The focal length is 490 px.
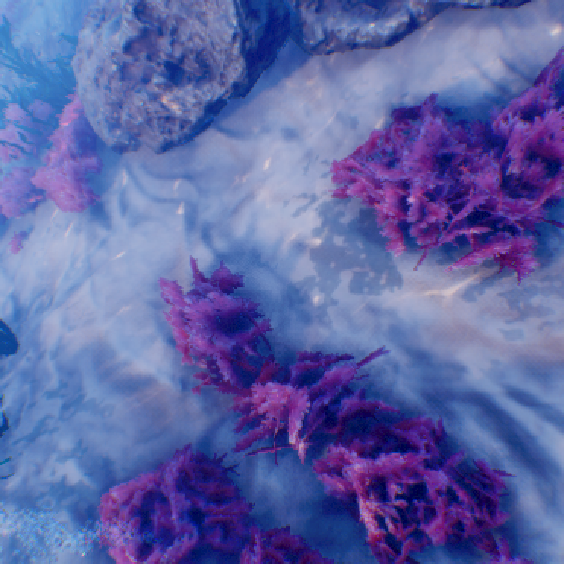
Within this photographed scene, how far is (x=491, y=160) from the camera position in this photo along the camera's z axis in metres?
4.44

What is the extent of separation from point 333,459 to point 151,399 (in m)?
2.38

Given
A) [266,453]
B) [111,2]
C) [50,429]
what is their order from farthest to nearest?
[111,2] → [50,429] → [266,453]

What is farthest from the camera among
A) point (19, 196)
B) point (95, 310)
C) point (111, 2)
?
point (19, 196)

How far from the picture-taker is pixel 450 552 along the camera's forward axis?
3771 millimetres

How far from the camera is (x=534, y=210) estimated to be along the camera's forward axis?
4.18 m

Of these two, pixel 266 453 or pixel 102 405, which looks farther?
pixel 102 405

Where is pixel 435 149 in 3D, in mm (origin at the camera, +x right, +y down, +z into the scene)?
(1511, -1305, 4773)

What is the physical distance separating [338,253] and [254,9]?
3.16 metres

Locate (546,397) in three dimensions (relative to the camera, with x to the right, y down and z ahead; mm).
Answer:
(2160, 941, 3993)

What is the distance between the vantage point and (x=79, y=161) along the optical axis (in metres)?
7.97

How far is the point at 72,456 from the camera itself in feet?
17.5

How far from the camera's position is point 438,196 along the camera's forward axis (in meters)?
4.67

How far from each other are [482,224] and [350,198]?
1518mm

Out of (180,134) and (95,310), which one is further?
(180,134)

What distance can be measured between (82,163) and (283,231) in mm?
4209

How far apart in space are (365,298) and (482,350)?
120cm

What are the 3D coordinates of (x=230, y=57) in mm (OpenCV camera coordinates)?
(-644, -2804, 6013)

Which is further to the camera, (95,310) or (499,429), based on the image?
(95,310)

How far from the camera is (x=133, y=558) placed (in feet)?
13.9

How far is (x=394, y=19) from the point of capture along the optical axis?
5459mm

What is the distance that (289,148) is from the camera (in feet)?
21.1

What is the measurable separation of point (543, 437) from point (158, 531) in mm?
3330
